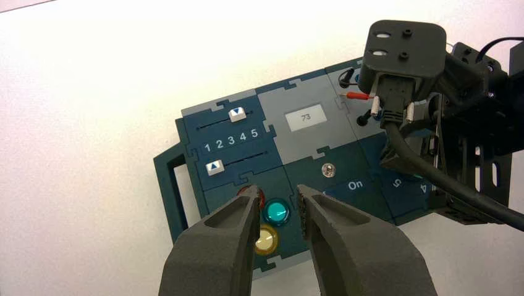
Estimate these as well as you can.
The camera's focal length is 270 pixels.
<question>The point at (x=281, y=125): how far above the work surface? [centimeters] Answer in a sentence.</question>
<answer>Its height is 8.6 cm.</answer>
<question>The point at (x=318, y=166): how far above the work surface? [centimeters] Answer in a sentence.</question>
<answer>Its height is 8.7 cm.</answer>
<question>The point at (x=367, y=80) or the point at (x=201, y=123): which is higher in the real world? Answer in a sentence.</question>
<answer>The point at (x=367, y=80) is higher.</answer>
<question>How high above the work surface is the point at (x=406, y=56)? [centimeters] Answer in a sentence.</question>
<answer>It's 26.7 cm up.</answer>
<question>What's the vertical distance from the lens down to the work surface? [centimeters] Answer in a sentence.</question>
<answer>It's 40.4 cm up.</answer>
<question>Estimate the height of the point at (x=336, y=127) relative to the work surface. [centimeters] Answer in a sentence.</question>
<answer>Its height is 8.7 cm.</answer>
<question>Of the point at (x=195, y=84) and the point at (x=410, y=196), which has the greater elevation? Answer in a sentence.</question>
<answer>The point at (x=410, y=196) is higher.</answer>
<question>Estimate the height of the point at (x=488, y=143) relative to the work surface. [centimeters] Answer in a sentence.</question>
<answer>It's 21.6 cm up.</answer>
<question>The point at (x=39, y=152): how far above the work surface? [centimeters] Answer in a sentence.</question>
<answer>It's 0.0 cm up.</answer>
